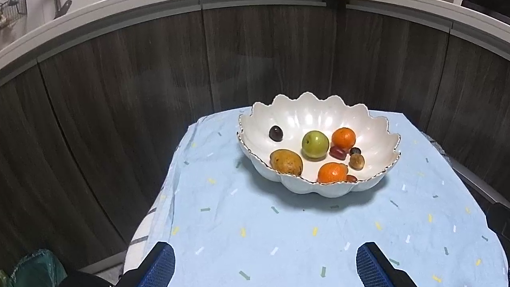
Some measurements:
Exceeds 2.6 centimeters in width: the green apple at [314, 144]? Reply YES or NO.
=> YES
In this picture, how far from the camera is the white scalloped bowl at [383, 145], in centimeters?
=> 40.6 centimeters
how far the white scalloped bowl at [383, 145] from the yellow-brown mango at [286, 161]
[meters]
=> 0.190 meters
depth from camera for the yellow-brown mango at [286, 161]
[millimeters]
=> 366 millimeters
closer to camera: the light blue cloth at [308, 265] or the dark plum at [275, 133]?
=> the light blue cloth
